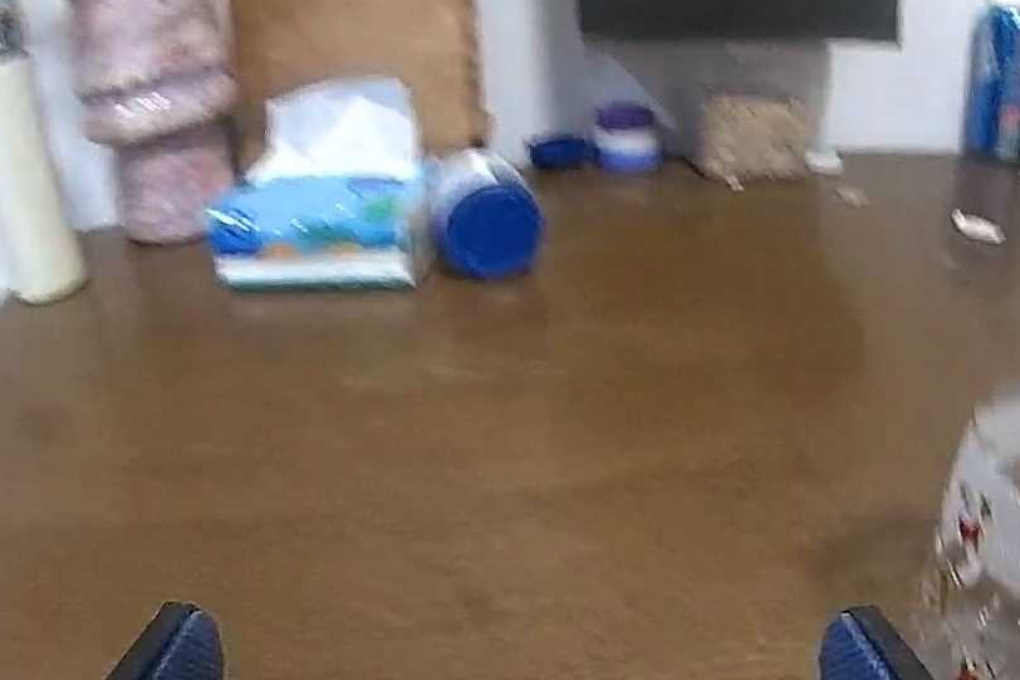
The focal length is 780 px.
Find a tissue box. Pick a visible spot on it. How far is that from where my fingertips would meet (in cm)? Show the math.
Where the fingertips would meet: pixel (517, 596), depth ~ 13.1 cm
Tissue box: pixel (289, 231), depth ~ 45.6 cm
Ahead = object depth - fingertip depth = 45.6 - 13.1 = 32.5 cm
Right of the fingertips ~ -14.1 cm
Down from the fingertips ~ -13.5 cm
Straight-line distance = sqrt(ahead**2 + right**2 + down**2) = sqrt(32.5**2 + (-14.1)**2 + (-13.5)**2) = 37.9 cm
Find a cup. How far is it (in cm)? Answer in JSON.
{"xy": [987, 629], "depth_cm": 16.5}
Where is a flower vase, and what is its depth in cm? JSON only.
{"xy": [157, 89], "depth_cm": 51.2}
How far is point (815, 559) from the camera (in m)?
0.26
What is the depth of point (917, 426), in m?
0.32
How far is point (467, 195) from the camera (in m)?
0.44
